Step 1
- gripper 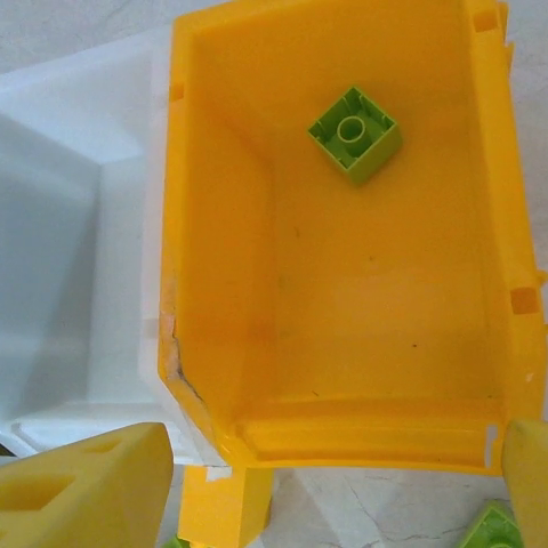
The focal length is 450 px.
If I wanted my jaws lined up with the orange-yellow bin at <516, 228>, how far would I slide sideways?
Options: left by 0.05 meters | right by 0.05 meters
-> right by 0.05 meters
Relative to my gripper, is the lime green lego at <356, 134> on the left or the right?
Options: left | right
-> right
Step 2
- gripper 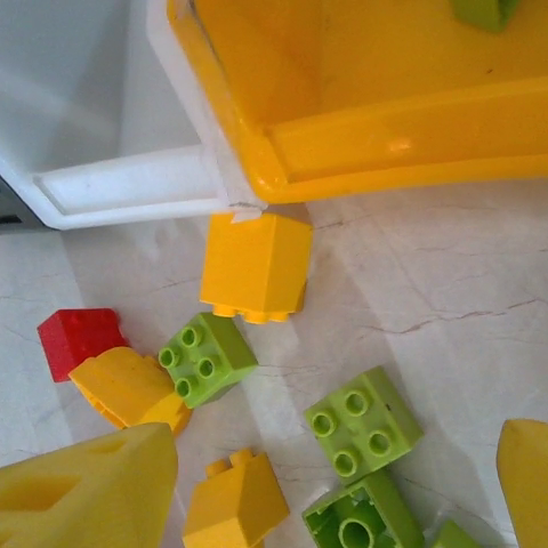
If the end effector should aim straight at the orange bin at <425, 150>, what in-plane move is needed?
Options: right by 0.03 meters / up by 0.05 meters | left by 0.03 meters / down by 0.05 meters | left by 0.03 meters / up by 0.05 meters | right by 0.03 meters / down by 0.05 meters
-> right by 0.03 meters / up by 0.05 meters
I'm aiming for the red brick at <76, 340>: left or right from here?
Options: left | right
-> left
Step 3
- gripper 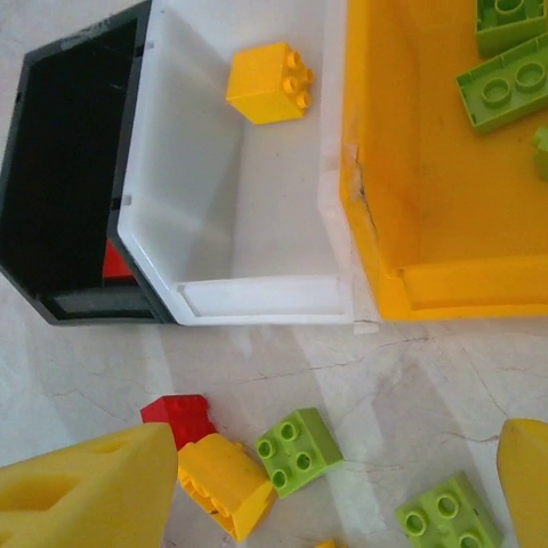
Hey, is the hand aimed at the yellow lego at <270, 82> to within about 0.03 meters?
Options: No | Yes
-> No
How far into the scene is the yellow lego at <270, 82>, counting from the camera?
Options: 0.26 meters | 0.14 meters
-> 0.26 meters
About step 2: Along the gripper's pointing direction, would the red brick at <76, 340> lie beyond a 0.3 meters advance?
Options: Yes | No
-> No
